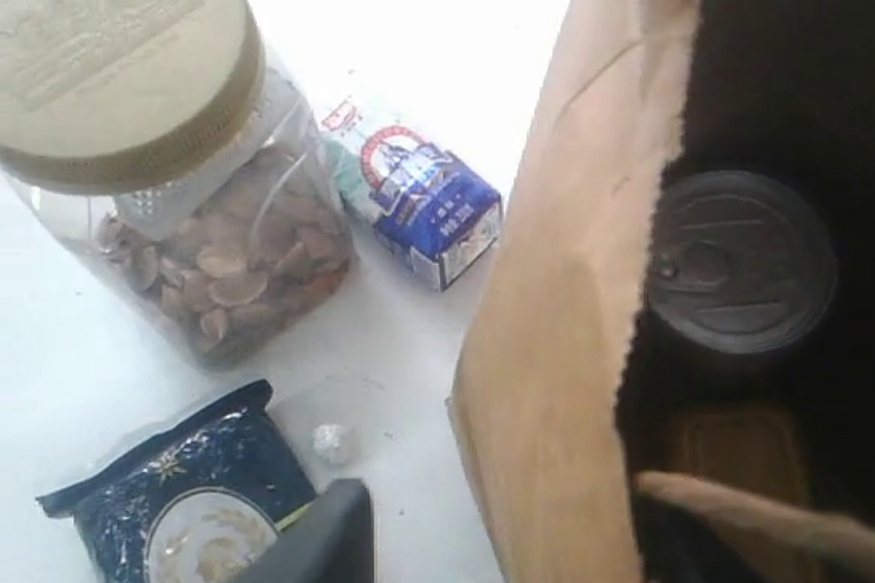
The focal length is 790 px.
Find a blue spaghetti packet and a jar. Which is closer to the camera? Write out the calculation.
Blue spaghetti packet: pixel (198, 498), depth ≈ 32.1 cm
Jar: pixel (162, 148), depth ≈ 24.9 cm
Comparison: 24.9 < 32.1
Closer: jar
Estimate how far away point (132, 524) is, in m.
0.31
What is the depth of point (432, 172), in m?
0.37
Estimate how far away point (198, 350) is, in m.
0.35
